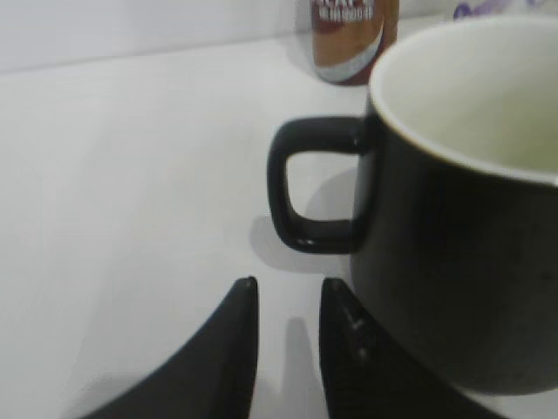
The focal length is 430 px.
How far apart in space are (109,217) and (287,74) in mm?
164

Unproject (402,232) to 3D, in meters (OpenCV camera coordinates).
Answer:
(0.033, 0.010, 0.114)

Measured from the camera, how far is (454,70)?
0.147m

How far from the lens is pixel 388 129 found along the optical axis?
0.105 m

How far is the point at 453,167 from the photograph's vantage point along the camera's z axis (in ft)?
0.298

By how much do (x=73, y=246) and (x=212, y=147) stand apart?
0.299 feet

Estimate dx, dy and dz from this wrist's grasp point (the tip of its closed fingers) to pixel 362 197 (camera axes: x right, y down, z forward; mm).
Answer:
(24, -31, 12)

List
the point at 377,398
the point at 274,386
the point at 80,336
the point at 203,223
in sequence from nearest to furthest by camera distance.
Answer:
the point at 377,398 < the point at 274,386 < the point at 80,336 < the point at 203,223

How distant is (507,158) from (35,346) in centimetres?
19.2

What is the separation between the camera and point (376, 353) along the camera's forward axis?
0.080 meters

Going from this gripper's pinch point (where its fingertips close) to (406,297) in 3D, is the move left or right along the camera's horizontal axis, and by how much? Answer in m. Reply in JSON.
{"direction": "right", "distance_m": 0.035}

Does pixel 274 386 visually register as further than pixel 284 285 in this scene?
No

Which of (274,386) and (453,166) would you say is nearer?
(453,166)

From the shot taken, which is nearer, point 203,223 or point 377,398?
point 377,398

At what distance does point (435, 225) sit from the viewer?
0.102 metres

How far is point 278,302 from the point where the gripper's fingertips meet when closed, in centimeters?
4.7

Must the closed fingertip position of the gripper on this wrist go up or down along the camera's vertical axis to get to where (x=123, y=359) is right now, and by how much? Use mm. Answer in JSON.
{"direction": "down", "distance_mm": 27}

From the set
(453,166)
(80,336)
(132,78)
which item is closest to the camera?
(453,166)

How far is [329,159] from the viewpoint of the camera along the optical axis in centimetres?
23.1

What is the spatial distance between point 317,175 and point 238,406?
0.146 meters

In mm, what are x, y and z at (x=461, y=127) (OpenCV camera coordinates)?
(68, -25, 162)

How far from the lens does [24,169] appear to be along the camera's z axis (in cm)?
25.5

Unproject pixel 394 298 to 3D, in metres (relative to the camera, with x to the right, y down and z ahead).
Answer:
(0.035, 0.032, 0.131)

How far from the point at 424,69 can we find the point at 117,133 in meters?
0.200

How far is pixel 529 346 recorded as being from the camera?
0.369 ft

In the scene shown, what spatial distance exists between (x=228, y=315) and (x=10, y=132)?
26.6 cm

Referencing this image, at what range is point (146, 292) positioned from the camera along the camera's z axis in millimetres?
177
